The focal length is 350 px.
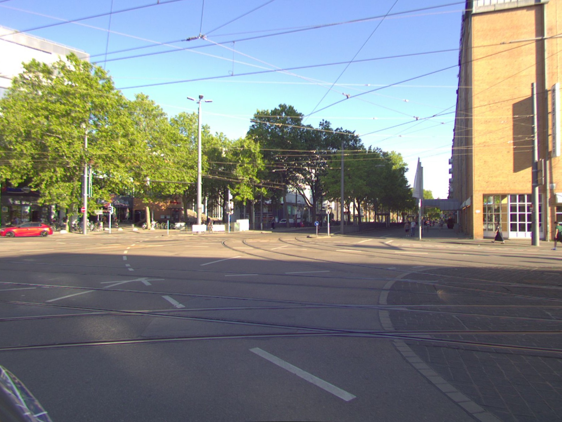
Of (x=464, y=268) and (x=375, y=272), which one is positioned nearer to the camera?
(x=375, y=272)

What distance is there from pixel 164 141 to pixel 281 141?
17.4 m

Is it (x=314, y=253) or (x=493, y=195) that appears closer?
(x=314, y=253)

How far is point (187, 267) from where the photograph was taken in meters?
11.6

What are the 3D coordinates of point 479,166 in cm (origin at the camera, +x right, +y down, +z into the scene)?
(1715, -377, 2983)

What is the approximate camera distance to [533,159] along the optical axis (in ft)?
93.9

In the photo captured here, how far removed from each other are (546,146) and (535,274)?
939 inches

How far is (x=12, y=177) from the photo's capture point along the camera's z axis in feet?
132

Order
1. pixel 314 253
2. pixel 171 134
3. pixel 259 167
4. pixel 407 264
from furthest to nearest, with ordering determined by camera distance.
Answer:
pixel 171 134 → pixel 259 167 → pixel 314 253 → pixel 407 264

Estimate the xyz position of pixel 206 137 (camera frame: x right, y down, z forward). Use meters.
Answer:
(-12.94, -12.51, 61.46)

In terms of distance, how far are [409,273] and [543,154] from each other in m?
26.0

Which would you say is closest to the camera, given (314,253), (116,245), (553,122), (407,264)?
(407,264)

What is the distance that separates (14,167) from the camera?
39.8m

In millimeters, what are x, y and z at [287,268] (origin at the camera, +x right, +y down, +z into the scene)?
(208, 1820, 11403)

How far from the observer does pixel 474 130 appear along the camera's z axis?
1184 inches

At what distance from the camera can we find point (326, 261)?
1353 cm

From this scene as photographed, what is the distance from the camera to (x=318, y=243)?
25.5m

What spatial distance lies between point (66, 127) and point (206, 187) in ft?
87.6

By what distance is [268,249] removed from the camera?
1929 cm

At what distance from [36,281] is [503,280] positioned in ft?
39.3

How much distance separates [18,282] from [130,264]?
4.00 metres

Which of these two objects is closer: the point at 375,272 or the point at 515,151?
the point at 375,272

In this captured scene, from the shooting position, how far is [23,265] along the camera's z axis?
12.1m
